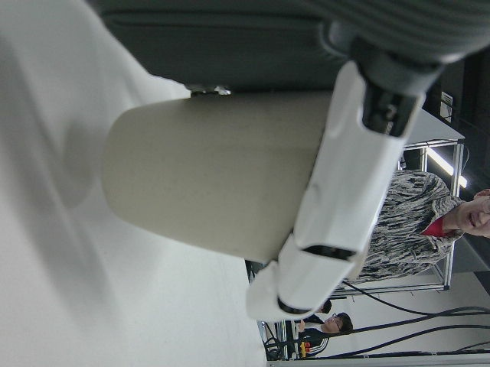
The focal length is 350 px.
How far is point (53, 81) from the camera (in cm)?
15.0
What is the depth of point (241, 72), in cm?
9.6
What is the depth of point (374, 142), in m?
0.075
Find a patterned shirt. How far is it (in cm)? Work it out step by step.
Position in the image: (419, 198)
Endpoints: (402, 276), (437, 177)
Size in pixels = sqrt((437 - 402)**2 + (276 - 177)**2) = 105 px
Actual size ~ 44.0 cm
Depth = focal length * actual size / size in pixels = 350 * 44.0 / 105 = 146.7 cm
